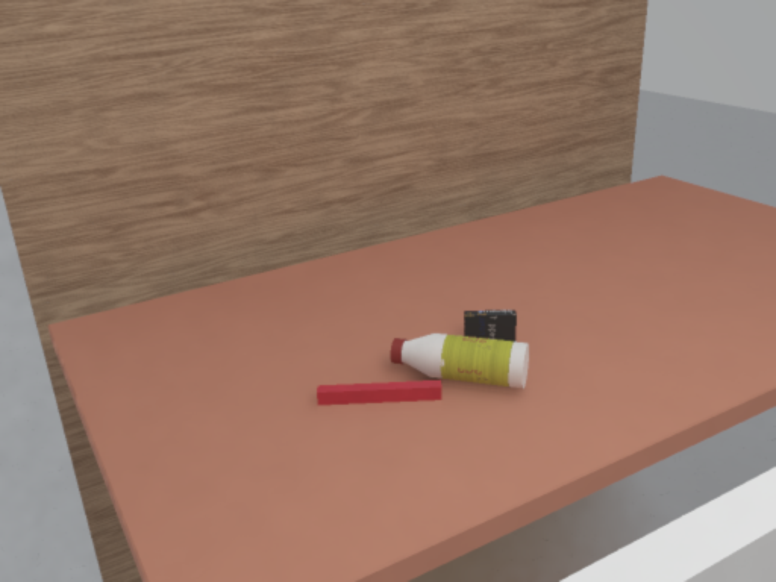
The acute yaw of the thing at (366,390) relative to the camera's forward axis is 90 degrees.
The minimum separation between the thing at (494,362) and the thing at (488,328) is 5.6cm.
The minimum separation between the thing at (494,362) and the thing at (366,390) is 1.4cm.
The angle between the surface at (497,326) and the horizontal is 90 degrees.
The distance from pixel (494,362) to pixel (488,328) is 11.6cm.
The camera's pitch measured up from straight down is 65 degrees.
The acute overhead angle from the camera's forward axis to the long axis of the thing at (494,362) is 72 degrees.
